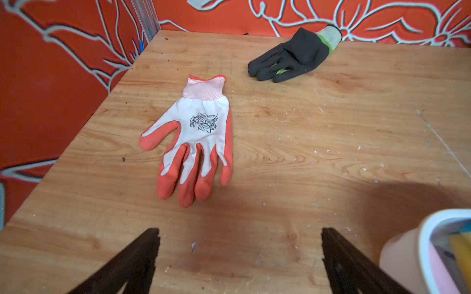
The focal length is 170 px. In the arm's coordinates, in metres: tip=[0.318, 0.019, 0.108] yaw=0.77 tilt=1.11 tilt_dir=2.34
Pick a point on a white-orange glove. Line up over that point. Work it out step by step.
White-orange glove: pixel (198, 114)
Where the gripper would land: (238, 251)
Offset right in the picture ~ -0.060 m
Offset up in the picture ~ 0.162 m
Picture right, in the arm's axes = (cos(yaw), sin(yaw)) = (cos(0.77), sin(0.77)) = (0.718, 0.696)
Picture up, in the arm's axes = (-sin(yaw), cos(yaw)) = (-0.696, 0.718)
Move = offset right * picture right + offset up * picture up = -0.060 * (0.718, 0.696) + 0.162 * (-0.696, 0.718) = (-0.156, 0.075) m
New position = tip + move = (0.318, 0.019) + (-0.156, 0.075) = (0.162, 0.094) m
Distance to move = sqrt((-0.156)**2 + 0.075**2) = 0.173 m
Lined up before moving (within 0.02 m)? 0.173 >= 0.02, so no
